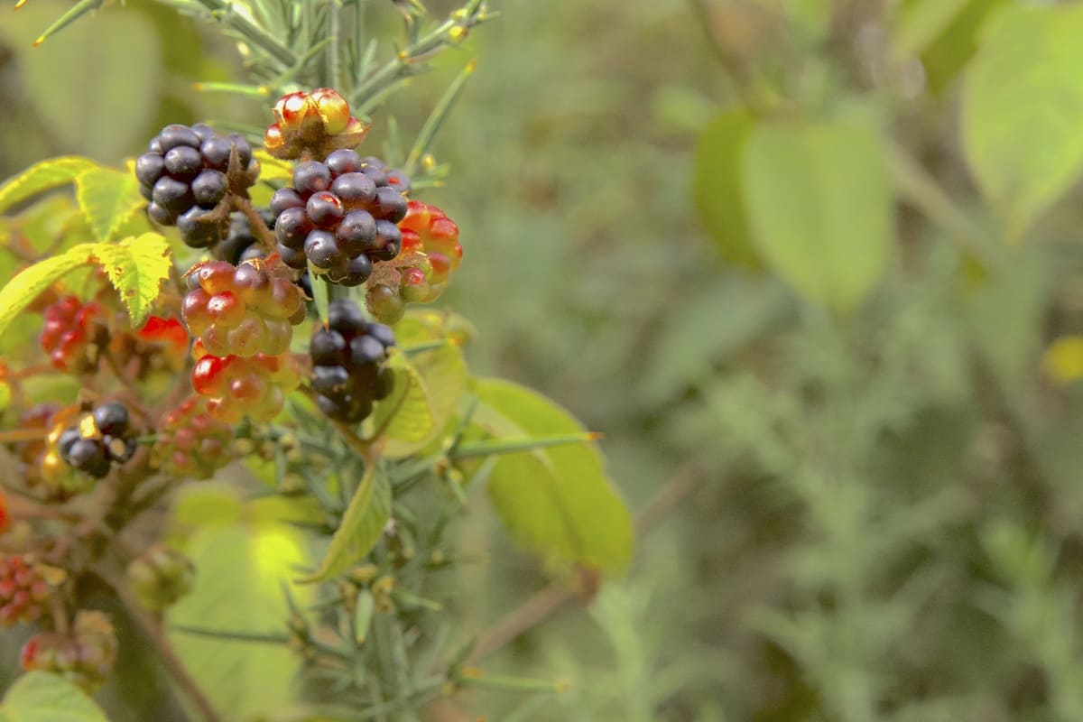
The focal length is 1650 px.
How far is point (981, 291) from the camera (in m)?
0.470
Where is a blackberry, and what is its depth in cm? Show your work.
Position in the image: (339, 217)
Edges: (283, 260), (400, 174)
Size in pixels = sqrt((400 - 283)^2 + (260 - 174)^2) = 145 px
True size ≈ 2.0 cm
Depth = focal length * true size / size in pixels = 1650 * 2.0 / 145 = 22.8 cm
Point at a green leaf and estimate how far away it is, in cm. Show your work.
Position in the image: (822, 206)
Edges: (800, 121), (846, 308)
Size in pixels = sqrt((846 - 800)^2 + (308 - 121)^2) = 193 px
True size ≈ 4.6 cm
Depth = focal length * true size / size in pixels = 1650 * 4.6 / 193 = 39.3 cm
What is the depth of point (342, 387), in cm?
24.4
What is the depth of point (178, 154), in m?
0.235
